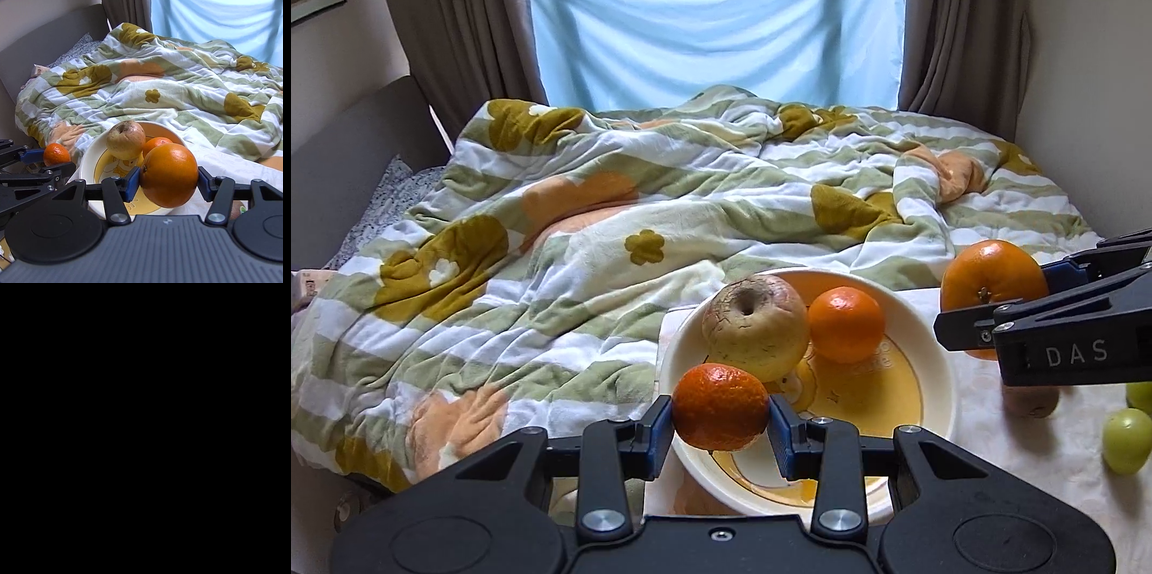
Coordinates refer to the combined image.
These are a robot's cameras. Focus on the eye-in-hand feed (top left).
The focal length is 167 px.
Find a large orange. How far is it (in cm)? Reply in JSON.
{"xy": [169, 175], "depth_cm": 11.1}
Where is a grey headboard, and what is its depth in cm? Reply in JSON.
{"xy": [42, 47], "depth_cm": 78.3}
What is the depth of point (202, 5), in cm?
101.7
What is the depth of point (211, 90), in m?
0.658
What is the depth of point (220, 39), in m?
1.088
